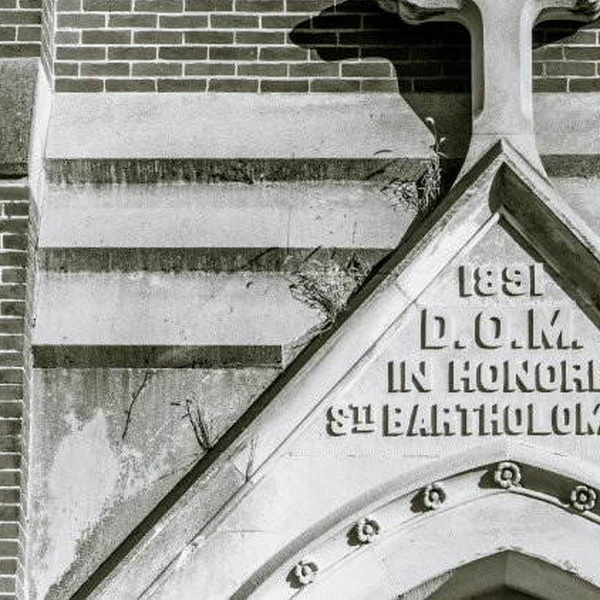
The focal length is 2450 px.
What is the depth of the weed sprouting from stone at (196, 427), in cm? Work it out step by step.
Edge pixels: (175, 401), (209, 451)
Actual span ≈ 25.0 cm
Span in pixels = √((209 − 175)² + (451 − 401)²) = 60 px
Distance from the camera = focal length × actual span ÷ span in pixels = 2450 × 25.0 ÷ 60 = 1020.8 cm
